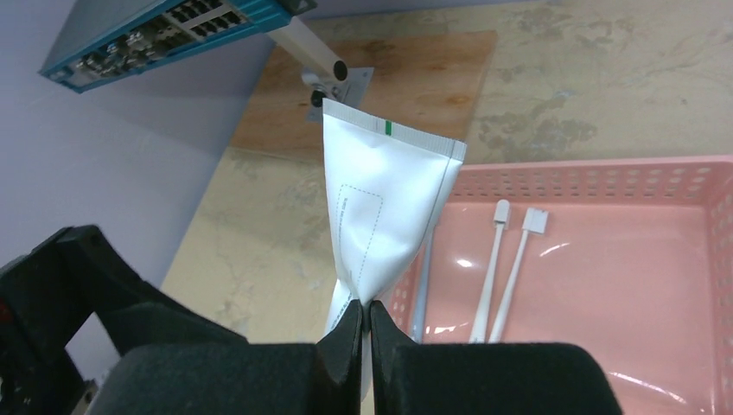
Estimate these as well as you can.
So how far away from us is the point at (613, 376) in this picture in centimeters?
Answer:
3.2 cm
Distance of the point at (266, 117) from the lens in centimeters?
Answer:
66.8 cm
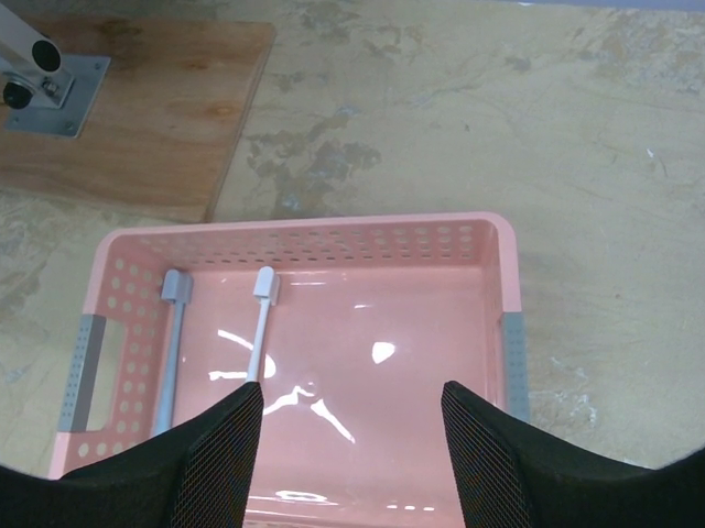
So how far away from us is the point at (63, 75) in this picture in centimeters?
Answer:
49.4 cm
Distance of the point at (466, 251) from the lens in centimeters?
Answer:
34.8 cm
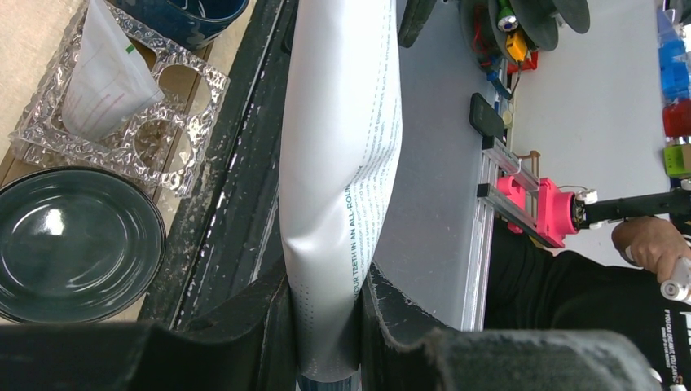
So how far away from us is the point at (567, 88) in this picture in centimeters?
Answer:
253.8 cm
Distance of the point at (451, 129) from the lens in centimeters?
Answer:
68.7 cm
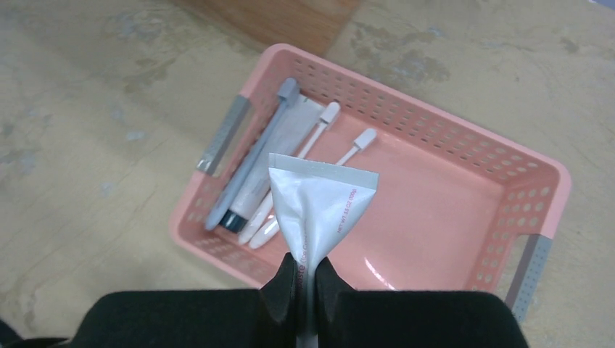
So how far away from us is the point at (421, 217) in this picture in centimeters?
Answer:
34.4 cm
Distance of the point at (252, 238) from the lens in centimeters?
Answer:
34.4 cm
